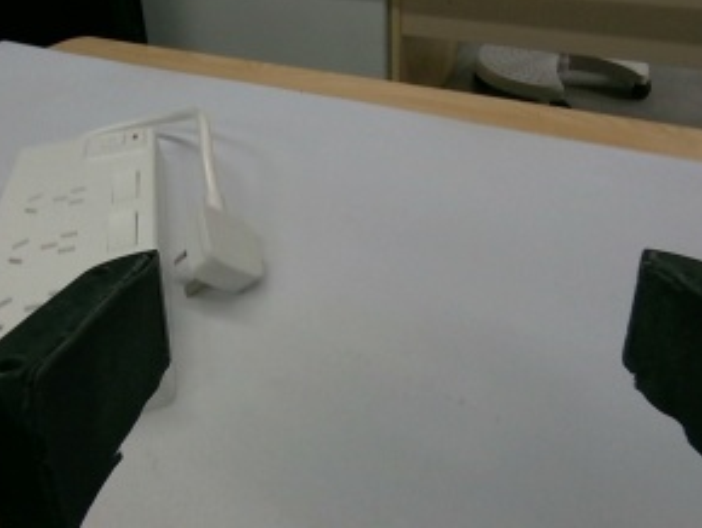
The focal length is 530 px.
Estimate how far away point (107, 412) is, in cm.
7.3
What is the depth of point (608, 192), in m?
0.315
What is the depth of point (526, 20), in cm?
132.1
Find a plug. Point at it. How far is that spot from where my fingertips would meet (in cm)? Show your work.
Where the fingertips would meet: at (391, 277), depth ≈ 11.2 cm
Plug: at (221, 265), depth ≈ 23.8 cm
Ahead = object depth - fingertip depth = 23.8 - 11.2 = 12.6 cm
Right of the fingertips ≈ -6.7 cm
Down from the fingertips ≈ 0.4 cm
Total distance = √(ahead² + right² + down²) = √(12.6² + (-6.7)² + 0.4²) = 14.3 cm
